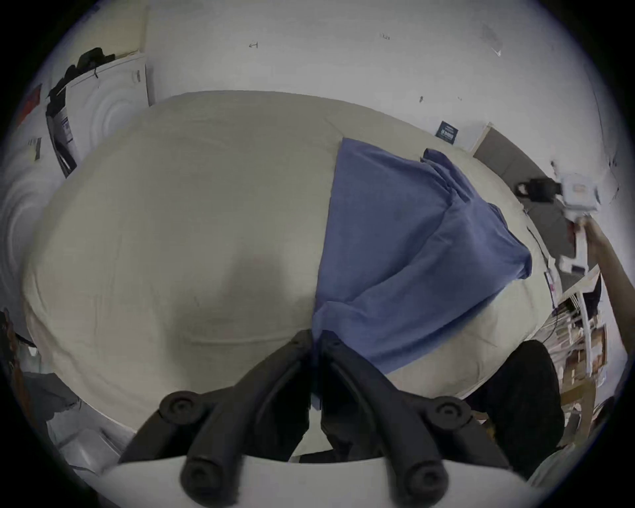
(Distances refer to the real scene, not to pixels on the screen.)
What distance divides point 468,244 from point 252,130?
45.8 centimetres

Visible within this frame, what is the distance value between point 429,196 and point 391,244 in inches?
6.91

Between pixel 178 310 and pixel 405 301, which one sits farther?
pixel 405 301

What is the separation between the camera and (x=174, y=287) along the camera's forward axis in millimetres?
140

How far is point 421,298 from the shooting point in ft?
0.583

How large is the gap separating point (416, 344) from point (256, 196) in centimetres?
24.8

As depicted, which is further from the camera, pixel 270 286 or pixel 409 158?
pixel 409 158

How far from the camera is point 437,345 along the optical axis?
161mm

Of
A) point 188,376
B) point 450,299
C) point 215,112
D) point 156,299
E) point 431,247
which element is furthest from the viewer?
point 215,112

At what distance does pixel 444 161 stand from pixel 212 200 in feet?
1.717

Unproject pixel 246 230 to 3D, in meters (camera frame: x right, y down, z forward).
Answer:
(-0.076, -0.027, 0.191)

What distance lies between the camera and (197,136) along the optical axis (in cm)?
28.7

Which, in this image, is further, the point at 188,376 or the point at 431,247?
the point at 431,247

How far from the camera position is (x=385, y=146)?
419mm

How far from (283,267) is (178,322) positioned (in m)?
0.112

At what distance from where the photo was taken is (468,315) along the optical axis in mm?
184

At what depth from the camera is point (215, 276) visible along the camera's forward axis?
0.157 meters

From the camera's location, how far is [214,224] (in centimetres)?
18.6

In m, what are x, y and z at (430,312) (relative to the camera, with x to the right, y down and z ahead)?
(0.121, 0.062, 0.172)

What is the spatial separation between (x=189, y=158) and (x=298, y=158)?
19.0cm

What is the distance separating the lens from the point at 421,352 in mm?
154

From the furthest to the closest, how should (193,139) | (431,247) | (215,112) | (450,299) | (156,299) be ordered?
(215,112), (193,139), (431,247), (450,299), (156,299)

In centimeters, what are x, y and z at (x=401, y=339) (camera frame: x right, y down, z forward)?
(7.9, 8.0, 15.4)
